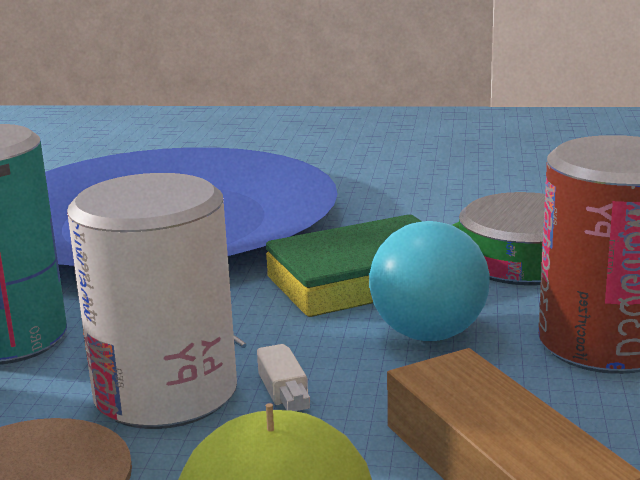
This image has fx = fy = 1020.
lens-to-can at column 154, row 298 distance - 18 inches
depth at the ball at column 429, row 281 - 21 inches
nearer item, the spot at column 311, row 189 vs the spot at column 550, row 220 - the spot at column 550, row 220
the spot at column 188, row 39 or the spot at column 114, row 417 farther away - the spot at column 188, row 39
